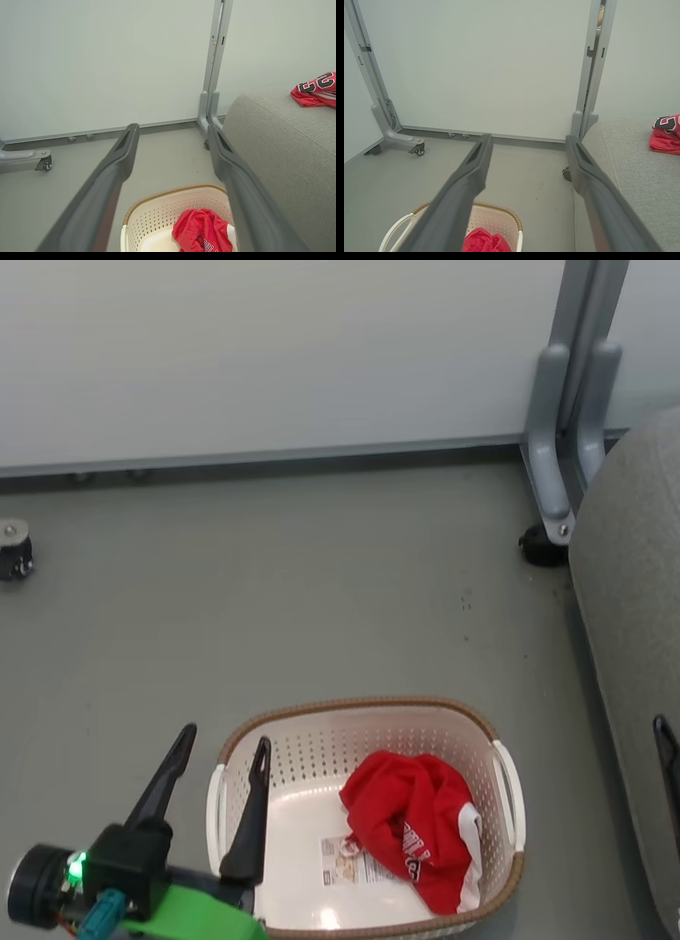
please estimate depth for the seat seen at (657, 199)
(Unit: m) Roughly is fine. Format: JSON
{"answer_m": 0.26}
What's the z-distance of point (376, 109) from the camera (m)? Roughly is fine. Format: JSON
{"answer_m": 0.88}
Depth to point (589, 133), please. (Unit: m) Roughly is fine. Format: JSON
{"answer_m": 0.54}
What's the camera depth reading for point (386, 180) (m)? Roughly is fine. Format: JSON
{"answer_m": 0.81}
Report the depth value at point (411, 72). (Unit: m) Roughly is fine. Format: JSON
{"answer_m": 0.89}
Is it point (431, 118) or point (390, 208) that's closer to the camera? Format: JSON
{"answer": "point (390, 208)"}
